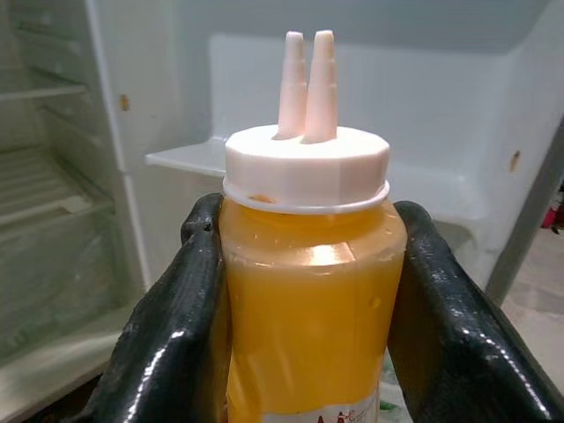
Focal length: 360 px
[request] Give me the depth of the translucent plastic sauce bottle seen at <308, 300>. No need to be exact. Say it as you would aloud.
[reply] Six centimetres
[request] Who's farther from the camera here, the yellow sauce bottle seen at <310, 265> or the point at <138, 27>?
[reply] The point at <138, 27>
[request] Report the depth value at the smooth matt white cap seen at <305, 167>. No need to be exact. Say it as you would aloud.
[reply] Six centimetres
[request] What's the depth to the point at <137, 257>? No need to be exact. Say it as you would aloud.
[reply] Forty centimetres
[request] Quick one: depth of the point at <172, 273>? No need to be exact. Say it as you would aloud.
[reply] Seven centimetres
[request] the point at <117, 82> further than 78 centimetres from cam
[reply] No
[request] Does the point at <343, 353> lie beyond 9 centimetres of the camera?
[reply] No
